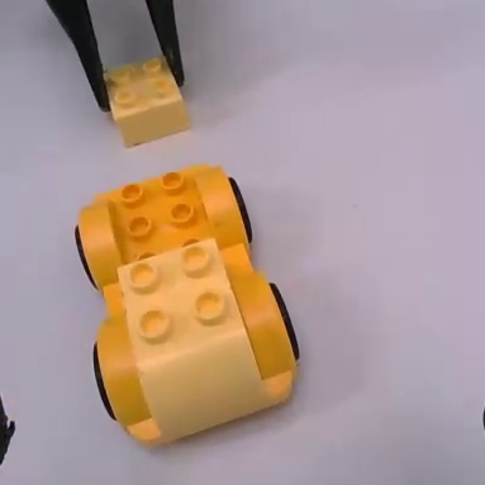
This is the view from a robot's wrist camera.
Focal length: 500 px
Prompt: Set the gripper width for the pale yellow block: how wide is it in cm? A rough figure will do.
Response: 3 centimetres.

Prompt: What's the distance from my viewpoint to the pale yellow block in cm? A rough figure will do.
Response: 14 centimetres.

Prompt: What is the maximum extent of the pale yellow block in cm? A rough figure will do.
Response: 5 centimetres.

